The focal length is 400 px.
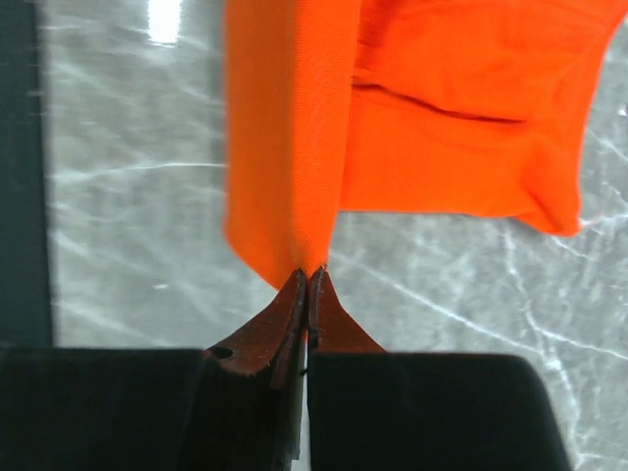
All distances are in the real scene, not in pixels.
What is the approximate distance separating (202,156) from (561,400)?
410 millimetres

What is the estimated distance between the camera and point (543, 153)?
289 millimetres

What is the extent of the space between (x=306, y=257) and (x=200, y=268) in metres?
0.179

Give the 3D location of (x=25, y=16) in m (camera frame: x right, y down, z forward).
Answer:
(-0.171, -0.130, 0.236)

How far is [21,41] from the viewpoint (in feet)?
0.786

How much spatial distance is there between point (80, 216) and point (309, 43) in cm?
23.5

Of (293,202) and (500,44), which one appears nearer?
(293,202)

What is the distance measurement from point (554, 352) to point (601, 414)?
109 mm

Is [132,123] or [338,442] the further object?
[132,123]

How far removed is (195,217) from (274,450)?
23.7cm

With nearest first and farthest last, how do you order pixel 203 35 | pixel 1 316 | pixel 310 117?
pixel 310 117
pixel 203 35
pixel 1 316

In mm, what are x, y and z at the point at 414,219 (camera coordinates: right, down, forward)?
(78, -12, 309)

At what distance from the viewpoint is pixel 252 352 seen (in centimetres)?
7.6

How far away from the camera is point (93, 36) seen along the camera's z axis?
244mm

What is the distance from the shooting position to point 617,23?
277mm

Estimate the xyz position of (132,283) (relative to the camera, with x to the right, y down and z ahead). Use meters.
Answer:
(-0.133, 0.035, 0.296)

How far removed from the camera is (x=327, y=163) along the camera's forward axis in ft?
0.413

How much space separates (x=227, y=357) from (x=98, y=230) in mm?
250

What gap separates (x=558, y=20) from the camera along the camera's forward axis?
0.261 metres

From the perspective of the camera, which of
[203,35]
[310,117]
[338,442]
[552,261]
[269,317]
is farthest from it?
[552,261]

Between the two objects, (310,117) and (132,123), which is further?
(132,123)

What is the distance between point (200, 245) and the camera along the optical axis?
293 mm

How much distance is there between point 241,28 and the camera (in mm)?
219
